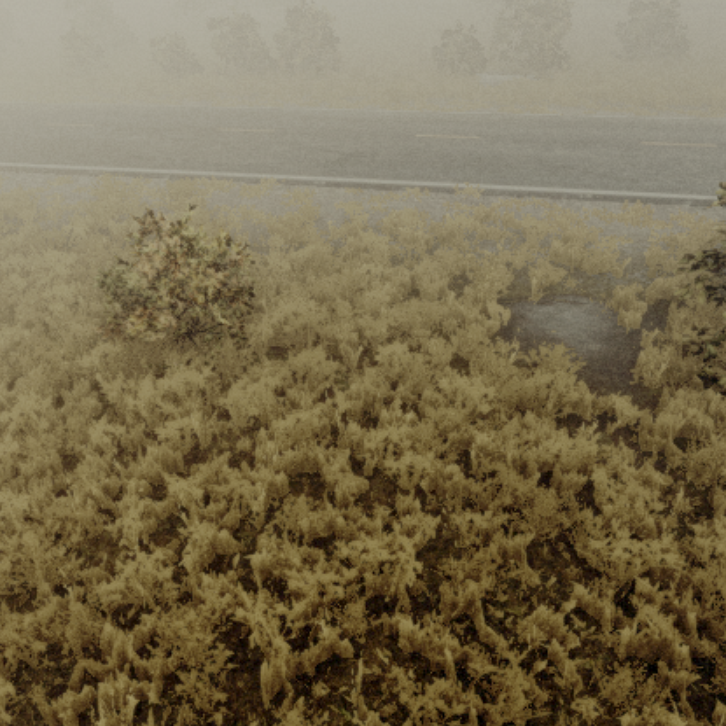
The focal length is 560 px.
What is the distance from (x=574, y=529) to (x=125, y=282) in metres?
5.45

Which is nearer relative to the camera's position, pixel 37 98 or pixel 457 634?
pixel 457 634

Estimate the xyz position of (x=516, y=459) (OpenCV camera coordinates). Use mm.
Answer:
(1575, 977, 6347)

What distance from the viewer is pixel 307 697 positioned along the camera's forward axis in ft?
14.9

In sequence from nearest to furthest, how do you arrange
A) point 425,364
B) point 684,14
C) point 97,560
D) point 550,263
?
point 97,560, point 425,364, point 550,263, point 684,14

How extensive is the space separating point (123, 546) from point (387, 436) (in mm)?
2975

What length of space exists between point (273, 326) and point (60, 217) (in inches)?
263

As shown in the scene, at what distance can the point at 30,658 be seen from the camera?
4.30 m

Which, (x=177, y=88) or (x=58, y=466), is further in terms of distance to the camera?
(x=177, y=88)

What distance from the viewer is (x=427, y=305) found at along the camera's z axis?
834cm

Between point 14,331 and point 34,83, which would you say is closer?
point 14,331

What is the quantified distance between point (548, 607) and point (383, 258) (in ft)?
19.9

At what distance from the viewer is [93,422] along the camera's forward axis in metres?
5.94

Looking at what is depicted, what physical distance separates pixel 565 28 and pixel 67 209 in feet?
73.2

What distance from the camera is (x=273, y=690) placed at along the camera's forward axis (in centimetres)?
448

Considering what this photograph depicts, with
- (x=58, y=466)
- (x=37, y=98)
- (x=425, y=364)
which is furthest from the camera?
(x=37, y=98)

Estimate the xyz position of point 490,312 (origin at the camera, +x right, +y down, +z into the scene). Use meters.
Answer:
(1.84, -0.80, 8.63)

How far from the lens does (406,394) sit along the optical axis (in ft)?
23.6

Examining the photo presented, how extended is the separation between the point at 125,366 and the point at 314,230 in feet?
14.6

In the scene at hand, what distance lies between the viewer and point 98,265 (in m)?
9.21

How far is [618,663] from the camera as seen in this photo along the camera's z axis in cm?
471

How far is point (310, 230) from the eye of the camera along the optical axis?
1036cm
